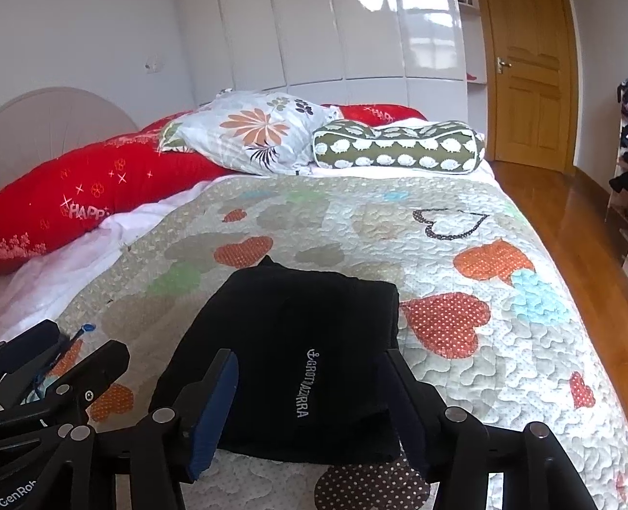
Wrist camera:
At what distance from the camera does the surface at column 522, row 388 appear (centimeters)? 19.7 cm
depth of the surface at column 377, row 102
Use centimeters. 192.2 cm
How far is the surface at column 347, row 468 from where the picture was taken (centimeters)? 17.4 cm
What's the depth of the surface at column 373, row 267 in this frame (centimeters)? 36.4 cm
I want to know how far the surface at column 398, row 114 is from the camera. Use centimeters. 114.4 cm
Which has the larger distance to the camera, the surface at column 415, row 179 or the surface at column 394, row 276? The surface at column 415, row 179
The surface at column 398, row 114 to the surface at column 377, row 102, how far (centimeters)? 92.8 cm
